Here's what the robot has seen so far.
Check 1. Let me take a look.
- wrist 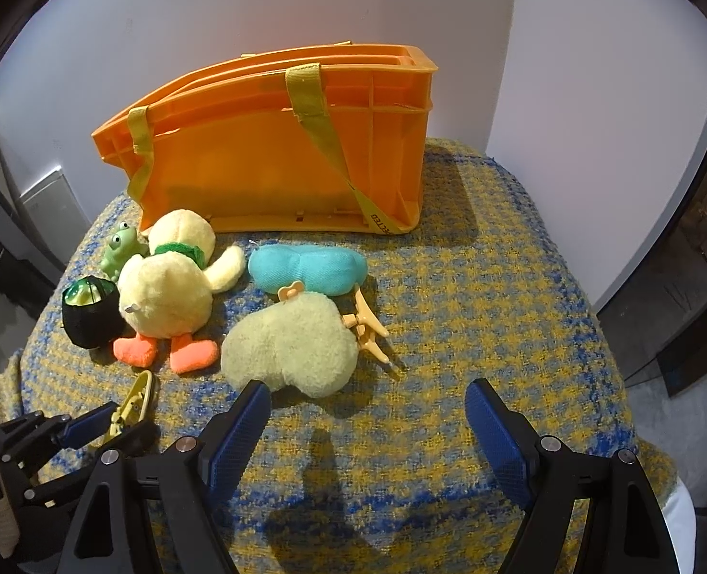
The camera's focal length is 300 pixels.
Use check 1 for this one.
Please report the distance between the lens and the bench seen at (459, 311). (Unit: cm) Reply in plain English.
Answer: The range from the camera to the bench seen at (459, 311) is 19.3 centimeters.
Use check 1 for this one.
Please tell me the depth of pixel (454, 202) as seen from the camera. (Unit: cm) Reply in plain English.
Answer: The camera is separated from pixel (454, 202) by 27.2 centimeters.
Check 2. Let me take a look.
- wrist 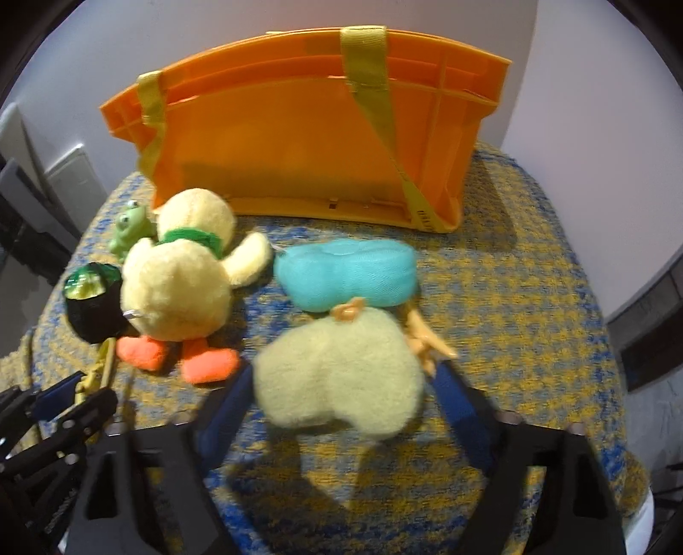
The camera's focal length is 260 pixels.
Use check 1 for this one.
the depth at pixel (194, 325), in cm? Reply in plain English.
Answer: From where the picture was taken, pixel (194, 325) is about 17.9 centimeters away.
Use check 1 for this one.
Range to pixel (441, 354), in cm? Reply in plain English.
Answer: The camera sees pixel (441, 354) at a depth of 17.4 centimeters.
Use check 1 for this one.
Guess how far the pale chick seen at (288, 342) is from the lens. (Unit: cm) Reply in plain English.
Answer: Seen from the camera, the pale chick seen at (288, 342) lies at a depth of 13.6 centimeters.
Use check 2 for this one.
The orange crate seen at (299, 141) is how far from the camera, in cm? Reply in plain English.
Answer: The orange crate seen at (299, 141) has a depth from the camera of 15.4 centimeters.
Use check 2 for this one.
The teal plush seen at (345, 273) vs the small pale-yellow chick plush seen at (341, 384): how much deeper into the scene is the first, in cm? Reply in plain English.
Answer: Subtracting the depth of the small pale-yellow chick plush seen at (341, 384) from that of the teal plush seen at (345, 273) gives 3.8 centimeters.
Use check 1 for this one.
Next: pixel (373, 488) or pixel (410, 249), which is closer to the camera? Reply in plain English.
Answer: Between pixel (373, 488) and pixel (410, 249), the one that comes first in depth is pixel (373, 488).
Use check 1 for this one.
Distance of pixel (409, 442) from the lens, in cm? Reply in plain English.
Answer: The picture puts pixel (409, 442) at a depth of 14.2 centimeters.
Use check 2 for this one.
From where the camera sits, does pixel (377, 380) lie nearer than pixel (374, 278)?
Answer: yes
